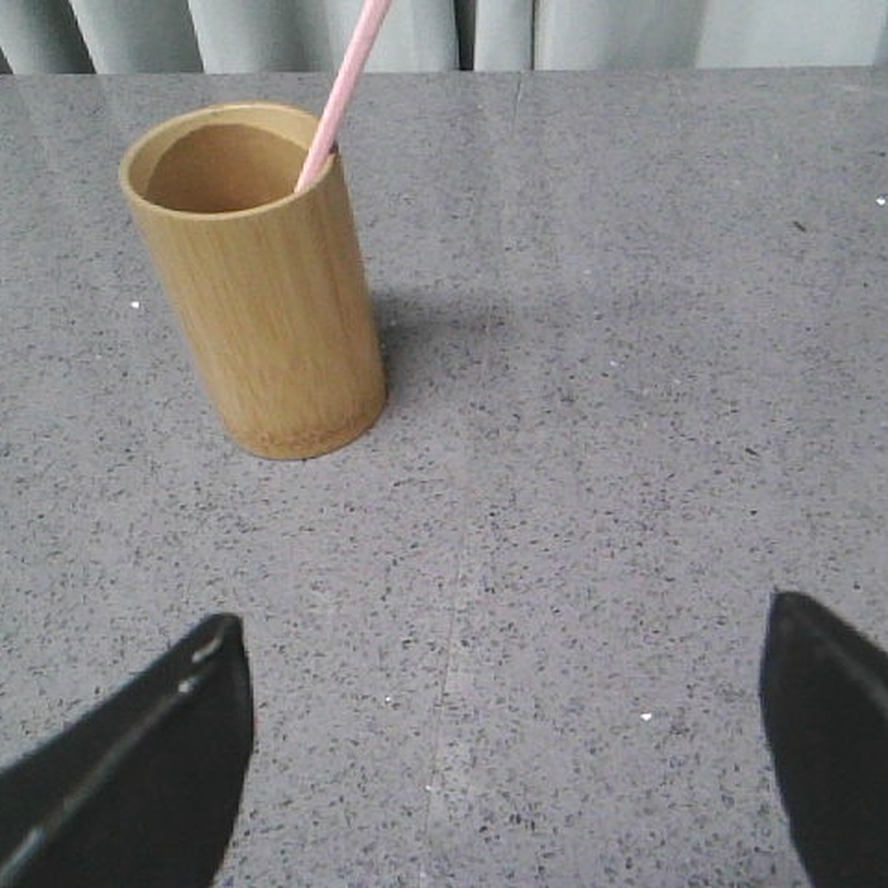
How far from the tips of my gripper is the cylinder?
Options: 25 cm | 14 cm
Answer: 25 cm
